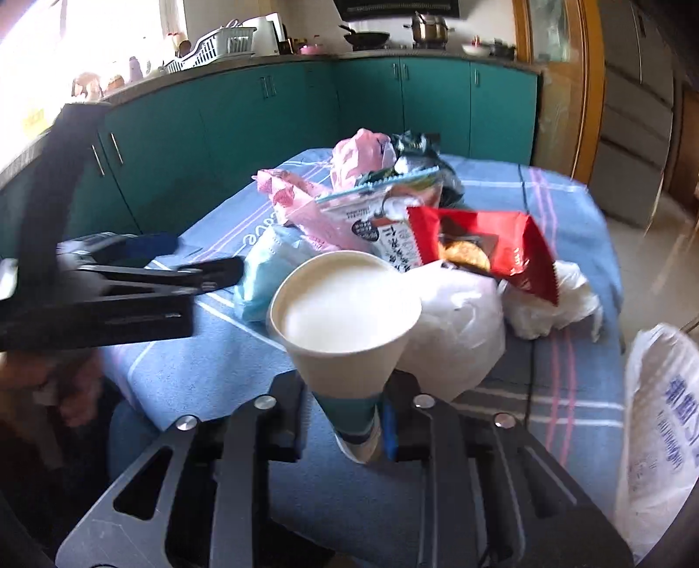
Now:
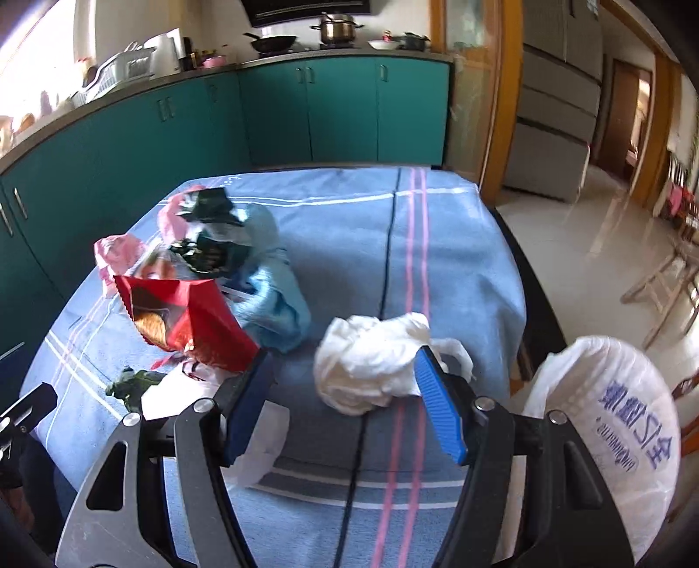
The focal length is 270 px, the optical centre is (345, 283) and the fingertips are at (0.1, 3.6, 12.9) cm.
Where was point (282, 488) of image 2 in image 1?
[475, 404]
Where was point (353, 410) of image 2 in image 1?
[530, 333]
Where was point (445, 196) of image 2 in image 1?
[563, 193]
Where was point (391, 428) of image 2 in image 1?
[552, 354]
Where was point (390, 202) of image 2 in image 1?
[520, 190]
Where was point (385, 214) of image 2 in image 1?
[519, 199]
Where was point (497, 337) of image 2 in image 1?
[612, 302]
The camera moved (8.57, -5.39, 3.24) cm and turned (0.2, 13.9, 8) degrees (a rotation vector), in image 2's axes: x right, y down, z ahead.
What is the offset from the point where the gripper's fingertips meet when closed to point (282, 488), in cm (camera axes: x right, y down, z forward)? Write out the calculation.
Match in image 1: (475, 404)
Lens distortion: too large to triangulate
Depth by eye ≈ 11.8 cm
Right of the camera ≈ -3.6 cm
Down from the camera ≈ 11.7 cm
From the fingertips = (right, down, depth) − fingertips = (-3.6, 11.7, 11.8) − (0.1, 3.6, 12.9) = (-3.7, 8.1, -1.1) cm
Would the fingertips close on that exact spot? no
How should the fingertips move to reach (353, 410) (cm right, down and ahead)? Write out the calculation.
Match in image 1: (530, 333)
Lens distortion: noticeable, but triangulation still works here
With the camera's turn undone = (530, 333) rotated by (-0.2, -13.9, -8) degrees = (451, 309)
Disparity in y = 309 − 410 = -101 px
Pixels from centre = 309 − 283 = 26 px
Depth = (focal length × move down − pixels from centre × move ahead) ÷ disparity = (270 × (-5.39) − 26 × 3.24) ÷ (-101) = (-1455.3 − 84.24) ÷ (-101) = -1539.54 ÷ (-101) = 15.2 cm
Right of the camera ≈ 0.5 cm
Down from the camera ≈ 7.8 cm
From the fingertips = (right, down, depth) − fingertips = (0.5, 7.8, 15.2) − (0.1, 3.6, 12.9) = (0.4, 4.2, 2.3) cm
Would the fingertips close on that exact spot? no
